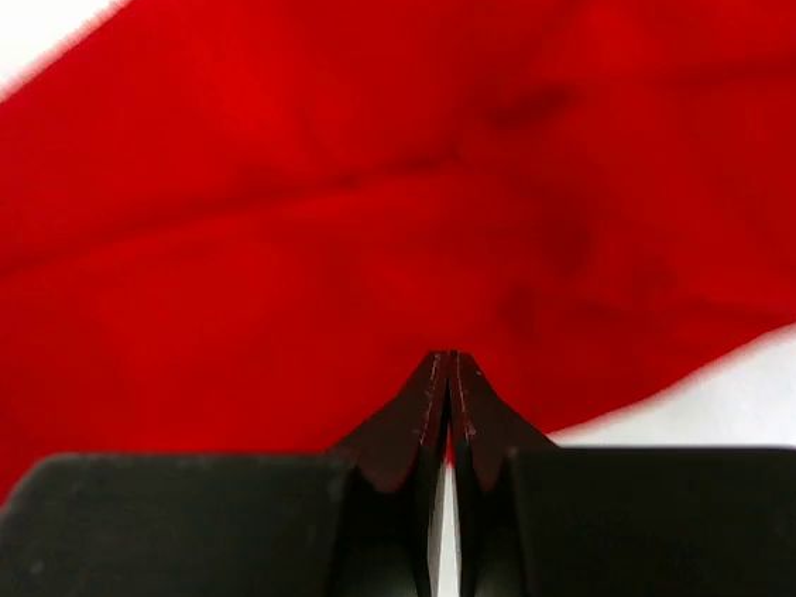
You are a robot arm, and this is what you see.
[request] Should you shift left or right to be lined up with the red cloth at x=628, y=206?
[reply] Right.
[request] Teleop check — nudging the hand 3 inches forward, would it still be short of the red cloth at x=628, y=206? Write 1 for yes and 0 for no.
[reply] 0
